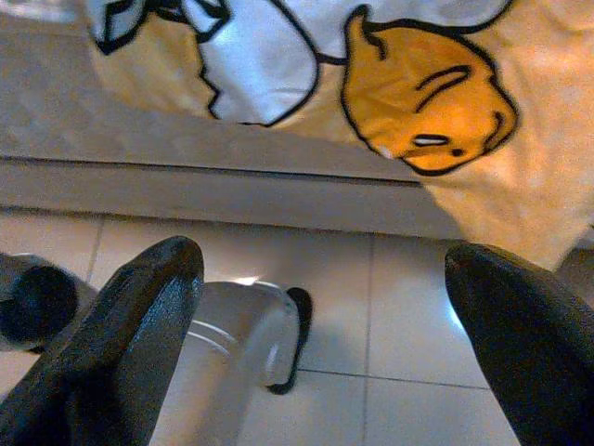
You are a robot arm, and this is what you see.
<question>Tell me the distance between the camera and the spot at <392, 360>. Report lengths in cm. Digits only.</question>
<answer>64.5</answer>
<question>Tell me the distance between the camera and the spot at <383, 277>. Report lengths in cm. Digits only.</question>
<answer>67.6</answer>
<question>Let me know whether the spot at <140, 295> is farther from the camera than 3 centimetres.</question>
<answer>Yep</answer>
